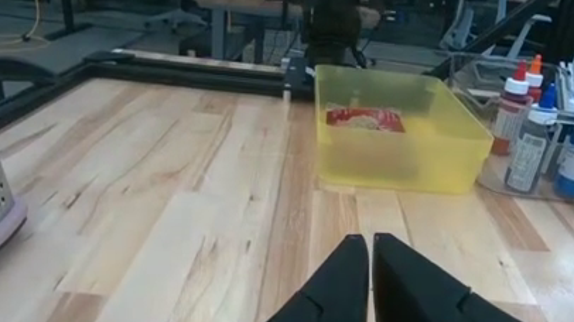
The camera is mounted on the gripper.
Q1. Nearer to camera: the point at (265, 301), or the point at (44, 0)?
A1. the point at (265, 301)

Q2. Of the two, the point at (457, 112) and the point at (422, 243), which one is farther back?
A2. the point at (457, 112)

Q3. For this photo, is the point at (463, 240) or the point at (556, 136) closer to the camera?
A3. the point at (463, 240)

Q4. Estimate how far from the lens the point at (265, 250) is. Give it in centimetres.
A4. ~37.7 centimeters

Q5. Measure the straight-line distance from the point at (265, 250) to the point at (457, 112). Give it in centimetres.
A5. ~33.3 centimeters

